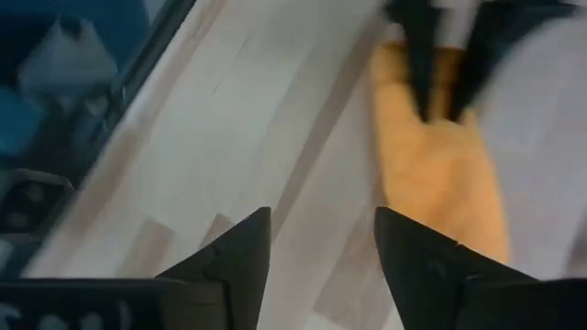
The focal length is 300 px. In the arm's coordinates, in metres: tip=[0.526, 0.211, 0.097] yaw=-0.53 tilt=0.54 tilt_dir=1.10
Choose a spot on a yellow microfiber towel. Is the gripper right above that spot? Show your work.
Yellow microfiber towel: pixel (441, 188)
Going straight down, the gripper lands at: (314, 219)
Error right in the picture ≈ 0.087 m
Error up in the picture ≈ 0.021 m
Picture right, in the arm's axes = (cos(yaw), sin(yaw)) = (cos(-0.53), sin(-0.53)) = (0.863, -0.506)
Picture up, in the arm's axes = (-sin(yaw), cos(yaw)) = (0.506, 0.863)
Move = error right · picture right + error up · picture up = 0.087 · (0.863, -0.506) + 0.021 · (0.506, 0.863) = (0.086, -0.026) m
Target = tip + move = (0.526, 0.211) + (0.086, -0.026) = (0.612, 0.185) m
Distance to move = √(0.086² + (-0.026)²) = 0.090 m
Lined up (within 0.02 m)? 0.090 ≥ 0.02, so no
